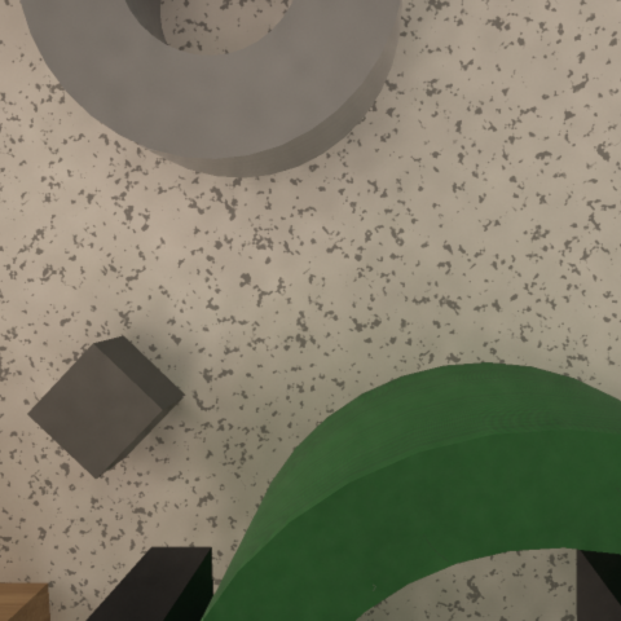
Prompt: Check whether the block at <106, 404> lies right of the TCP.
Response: no

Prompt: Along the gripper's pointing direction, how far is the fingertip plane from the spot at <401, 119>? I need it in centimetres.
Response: 1.5 cm

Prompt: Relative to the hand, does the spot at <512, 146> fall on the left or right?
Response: right

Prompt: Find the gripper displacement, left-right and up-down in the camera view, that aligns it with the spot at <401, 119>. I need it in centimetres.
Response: 0.2 cm right; 8.9 cm up

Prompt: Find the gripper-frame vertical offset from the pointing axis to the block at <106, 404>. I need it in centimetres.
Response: 3.2 cm up

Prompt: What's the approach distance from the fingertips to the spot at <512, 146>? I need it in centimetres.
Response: 1.5 cm

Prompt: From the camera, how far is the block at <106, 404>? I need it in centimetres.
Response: 10.3 cm

